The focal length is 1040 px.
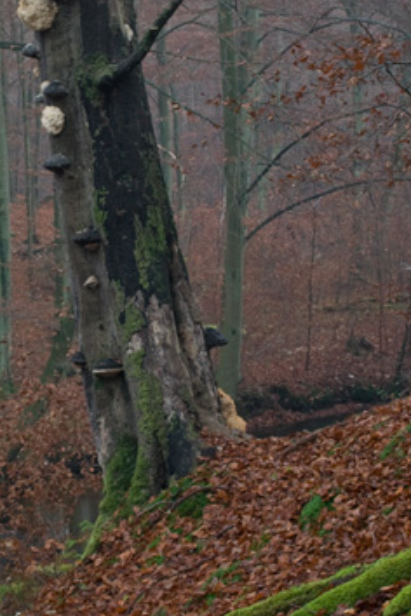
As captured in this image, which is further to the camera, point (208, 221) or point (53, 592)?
point (208, 221)

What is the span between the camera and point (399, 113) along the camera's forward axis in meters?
9.82

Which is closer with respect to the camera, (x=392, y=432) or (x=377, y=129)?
(x=392, y=432)

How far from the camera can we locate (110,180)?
8.34m

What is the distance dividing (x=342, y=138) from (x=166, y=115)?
14.1 m

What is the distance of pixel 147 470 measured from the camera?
8.38 m

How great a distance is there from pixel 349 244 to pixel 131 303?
15526mm

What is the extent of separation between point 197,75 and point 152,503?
23.6m

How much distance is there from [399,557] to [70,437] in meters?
10.5

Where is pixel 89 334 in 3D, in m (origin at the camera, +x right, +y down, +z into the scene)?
(-0.97, 0.22, 8.65)

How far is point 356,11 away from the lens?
21213 millimetres

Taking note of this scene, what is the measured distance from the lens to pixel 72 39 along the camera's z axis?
8.41 m

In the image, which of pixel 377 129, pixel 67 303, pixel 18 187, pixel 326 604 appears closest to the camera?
pixel 326 604

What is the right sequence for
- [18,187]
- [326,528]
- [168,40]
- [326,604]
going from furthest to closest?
1. [18,187]
2. [168,40]
3. [326,528]
4. [326,604]

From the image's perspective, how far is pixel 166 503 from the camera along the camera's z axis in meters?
8.07

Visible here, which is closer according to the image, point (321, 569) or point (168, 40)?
point (321, 569)

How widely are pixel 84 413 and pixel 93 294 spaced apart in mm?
7395

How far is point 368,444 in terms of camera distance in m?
7.90

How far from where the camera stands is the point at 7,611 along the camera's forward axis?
10.3 m

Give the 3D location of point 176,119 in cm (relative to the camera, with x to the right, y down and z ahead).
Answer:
(-77, -508, 2763)

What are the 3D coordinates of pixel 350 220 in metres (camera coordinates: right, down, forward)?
(3.30, -2.01, 23.60)

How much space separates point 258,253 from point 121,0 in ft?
51.5

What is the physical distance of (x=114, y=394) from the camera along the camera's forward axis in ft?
28.4
